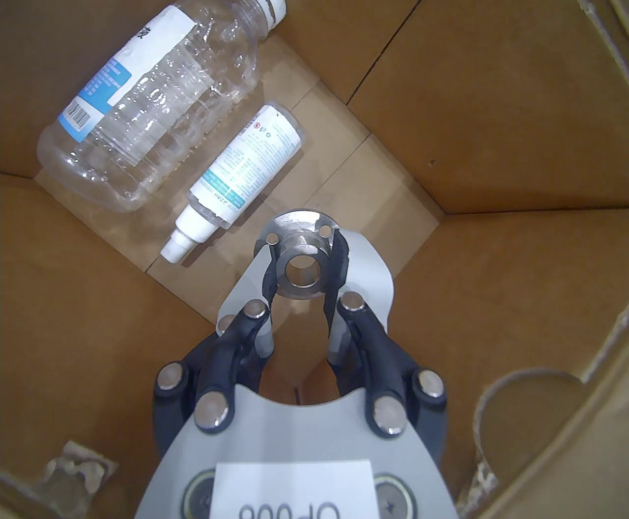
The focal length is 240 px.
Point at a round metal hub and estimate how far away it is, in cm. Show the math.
Position in the image: (304, 233)
Opposite edges: (284, 295), (303, 209)
Size in pixels = sqrt((303 - 284)^2 + (295 - 209)^2) = 88 px
Physical size: about 4.7 cm
Depth = focal length * physical size / size in pixels = 240 * 4.7 / 88 = 12.8 cm
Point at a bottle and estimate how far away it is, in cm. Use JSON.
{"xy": [182, 72], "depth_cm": 13.2}
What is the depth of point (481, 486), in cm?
8.0
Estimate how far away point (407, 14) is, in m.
0.10
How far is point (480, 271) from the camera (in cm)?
15.0
